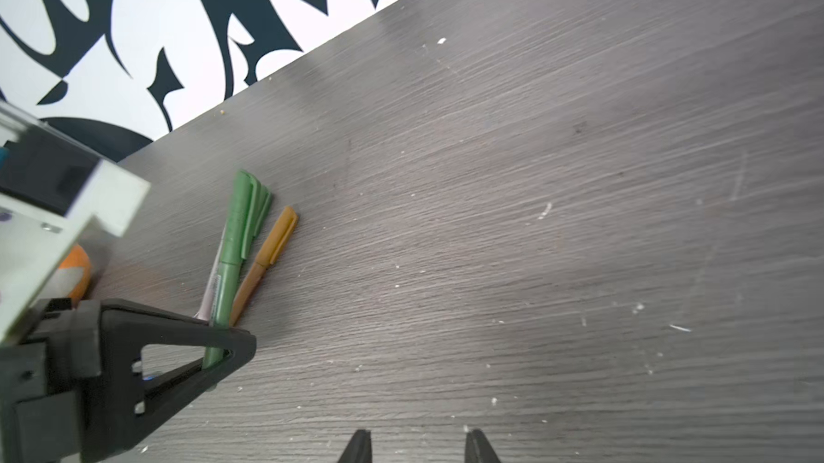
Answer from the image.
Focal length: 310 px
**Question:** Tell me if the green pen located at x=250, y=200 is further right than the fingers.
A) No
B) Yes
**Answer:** A

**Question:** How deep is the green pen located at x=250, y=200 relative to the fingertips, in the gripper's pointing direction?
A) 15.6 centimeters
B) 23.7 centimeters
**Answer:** B

